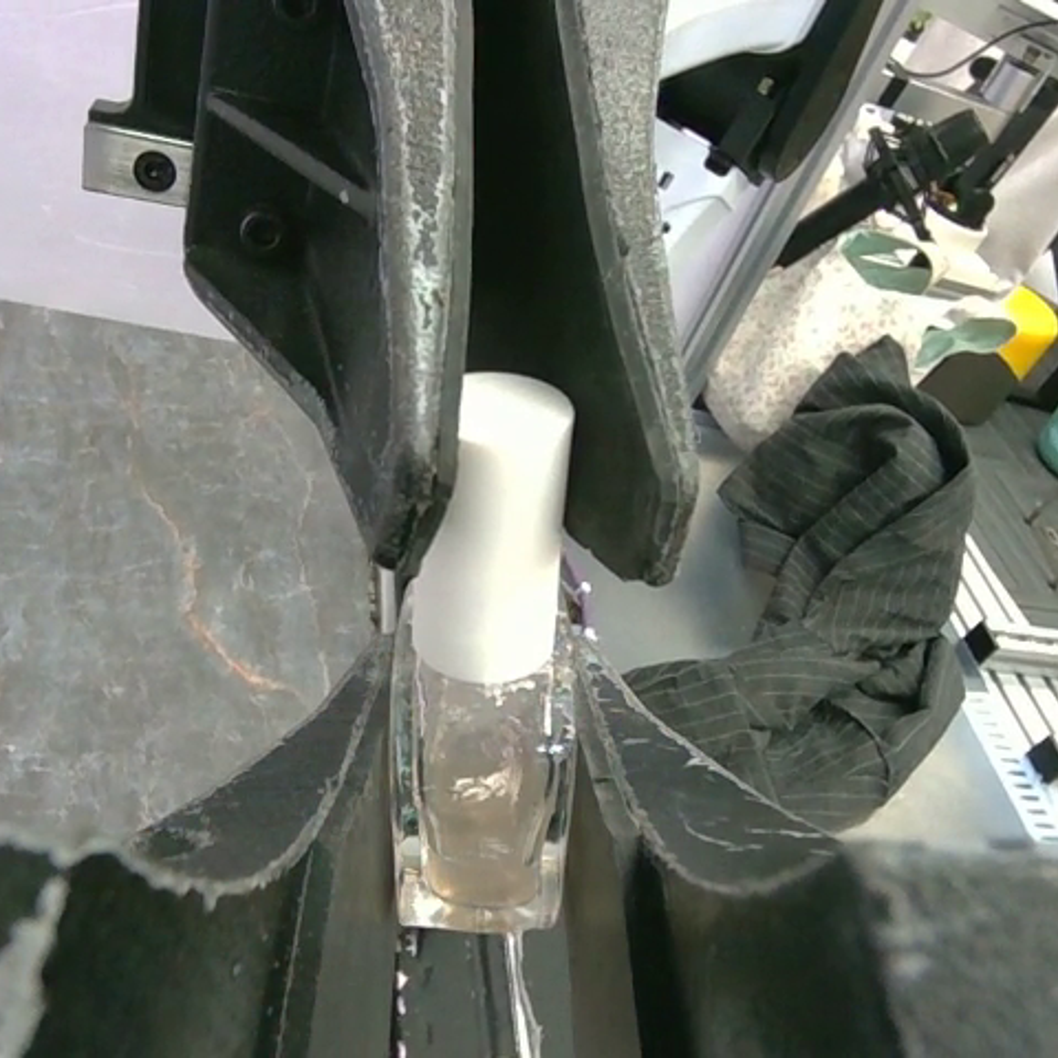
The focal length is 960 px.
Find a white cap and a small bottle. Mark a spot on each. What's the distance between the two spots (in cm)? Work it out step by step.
White cap: pixel (483, 611), depth ≈ 9.8 cm
Small bottle: pixel (483, 684), depth ≈ 10.3 cm
Gap in the image plane ≈ 0.8 cm
Depth gap = 10.3 - 9.8 = 0.5 cm
Distance = √(gap in the image plane² + depth gap²) = √(0.8² + 0.5²) = 0.9 cm
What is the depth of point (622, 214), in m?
0.092
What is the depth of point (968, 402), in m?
2.855
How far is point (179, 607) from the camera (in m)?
0.584
